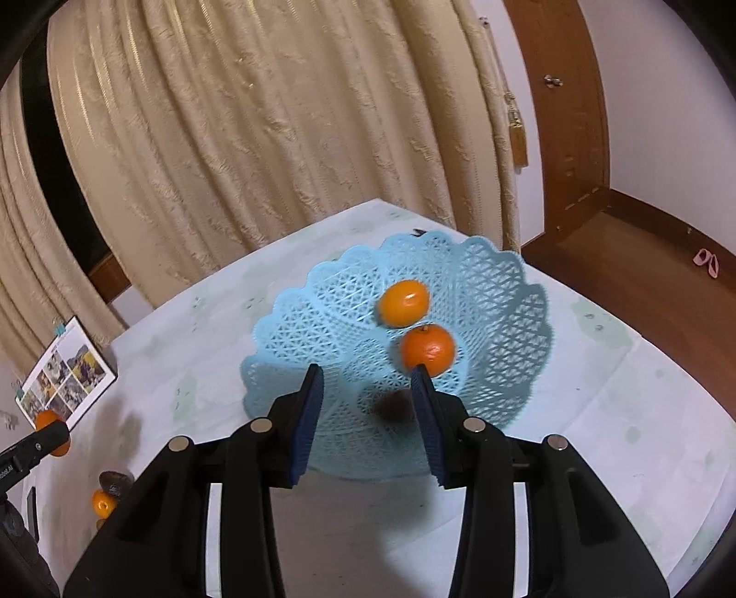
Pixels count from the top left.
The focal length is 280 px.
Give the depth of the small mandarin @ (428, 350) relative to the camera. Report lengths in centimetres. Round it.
18 cm
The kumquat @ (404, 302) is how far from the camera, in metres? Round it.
0.22 m
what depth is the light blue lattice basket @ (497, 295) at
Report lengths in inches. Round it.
8 in
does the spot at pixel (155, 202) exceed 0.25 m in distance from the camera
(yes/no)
yes
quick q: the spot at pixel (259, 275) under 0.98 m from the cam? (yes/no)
yes
